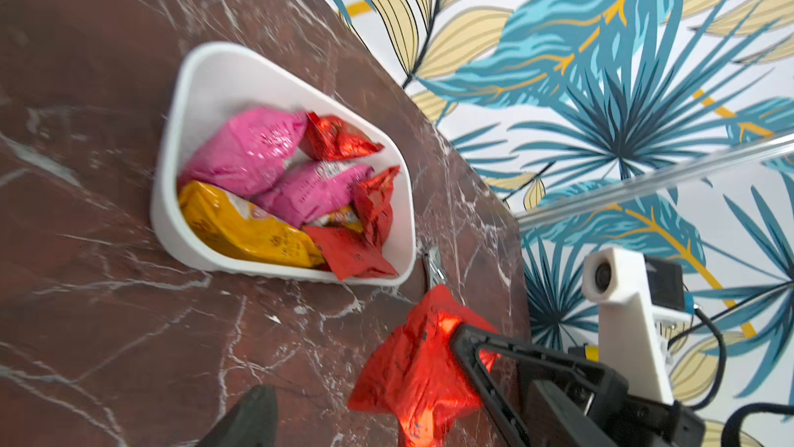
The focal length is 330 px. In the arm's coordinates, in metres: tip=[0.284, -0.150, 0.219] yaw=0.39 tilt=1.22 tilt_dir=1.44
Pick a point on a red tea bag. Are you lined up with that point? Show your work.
Red tea bag: pixel (410, 376)
Where the gripper would land, going straight down: (132, 395)
Offset right in the picture ≈ 0.081 m
Offset up in the picture ≈ 0.008 m
Picture right, in the arm's axes = (cos(yaw), sin(yaw)) = (cos(0.39), sin(0.39)) = (0.925, 0.380)
Picture up, in the arm's axes = (-sin(yaw), cos(yaw)) = (-0.380, 0.925)
Move = offset right * picture right + offset up * picture up = 0.081 * (0.925, 0.380) + 0.008 * (-0.380, 0.925) = (0.072, 0.038) m
Target = tip + move = (0.284, -0.150) + (0.072, 0.038) = (0.356, -0.112) m
Distance to move = sqrt(0.072^2 + 0.038^2) = 0.081 m
Lined up (within 0.02 m)? 0.081 >= 0.02, so no
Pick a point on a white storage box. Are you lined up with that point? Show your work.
White storage box: pixel (186, 83)
Where the gripper would land, going straight down: (132, 395)
Offset right in the picture ≈ -0.044 m (measured in the arm's xy plane; from this camera angle, the point appears right of the landing spot)
Offset up in the picture ≈ 0.168 m
Picture right, in the arm's axes = (cos(yaw), sin(yaw)) = (cos(0.39), sin(0.39)) = (0.925, 0.380)
Picture up, in the arm's axes = (-sin(yaw), cos(yaw)) = (-0.380, 0.925)
Move = offset right * picture right + offset up * picture up = -0.044 * (0.925, 0.380) + 0.168 * (-0.380, 0.925) = (-0.105, 0.139) m
Target = tip + move = (0.284, -0.150) + (-0.105, 0.139) = (0.179, -0.011) m
Distance to move = sqrt((-0.105)^2 + 0.139^2) = 0.174 m
Lined up (within 0.02 m)? 0.174 >= 0.02, so no
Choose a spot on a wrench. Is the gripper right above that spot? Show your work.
Wrench: pixel (433, 262)
Where the gripper would land, going straight down: (132, 395)
Offset right in the picture ≈ 0.321 m
Offset up in the picture ≈ 0.161 m
Picture right, in the arm's axes = (cos(yaw), sin(yaw)) = (cos(0.39), sin(0.39)) = (0.925, 0.380)
Picture up, in the arm's axes = (-sin(yaw), cos(yaw)) = (-0.380, 0.925)
Move = offset right * picture right + offset up * picture up = 0.321 * (0.925, 0.380) + 0.161 * (-0.380, 0.925) = (0.236, 0.271) m
Target = tip + move = (0.284, -0.150) + (0.236, 0.271) = (0.520, 0.121) m
Distance to move = sqrt(0.236^2 + 0.271^2) = 0.359 m
Lined up (within 0.02 m)? 0.359 >= 0.02, so no
